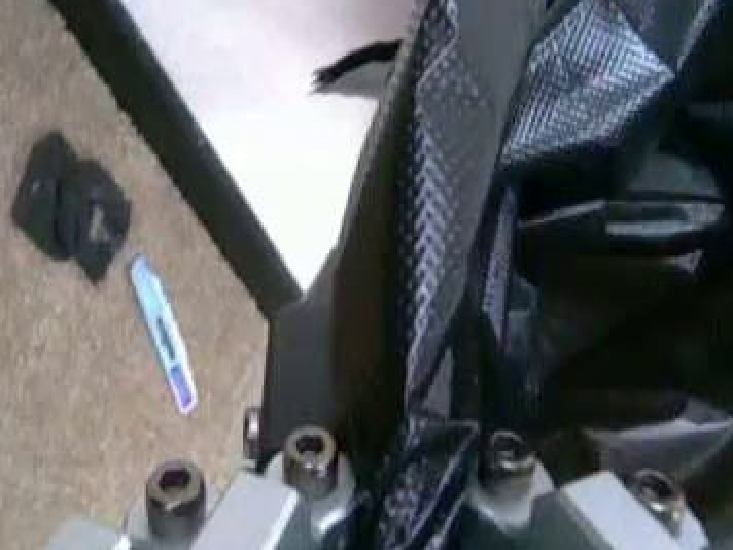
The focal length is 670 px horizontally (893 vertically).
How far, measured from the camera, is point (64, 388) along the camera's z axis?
447 mm

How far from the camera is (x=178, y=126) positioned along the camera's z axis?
0.52 meters

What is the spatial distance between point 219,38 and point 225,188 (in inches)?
4.85

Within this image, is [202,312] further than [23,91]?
Yes

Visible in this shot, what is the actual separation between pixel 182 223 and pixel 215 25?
0.16 meters

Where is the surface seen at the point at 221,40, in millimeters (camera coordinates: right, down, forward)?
(-99, -120, 448)

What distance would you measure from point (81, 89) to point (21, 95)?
1.97 inches

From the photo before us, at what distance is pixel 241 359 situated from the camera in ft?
2.00

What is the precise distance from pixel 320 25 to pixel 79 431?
26.9cm

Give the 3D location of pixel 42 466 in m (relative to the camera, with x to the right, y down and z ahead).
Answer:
(-0.216, 0.096, 0.424)

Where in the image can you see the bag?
[643,101]

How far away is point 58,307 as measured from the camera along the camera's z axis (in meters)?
0.45

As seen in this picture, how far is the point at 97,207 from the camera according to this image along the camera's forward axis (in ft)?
1.59

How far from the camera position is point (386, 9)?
1.331ft

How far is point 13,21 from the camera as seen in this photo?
0.43 meters

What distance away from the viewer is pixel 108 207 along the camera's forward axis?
0.49 metres
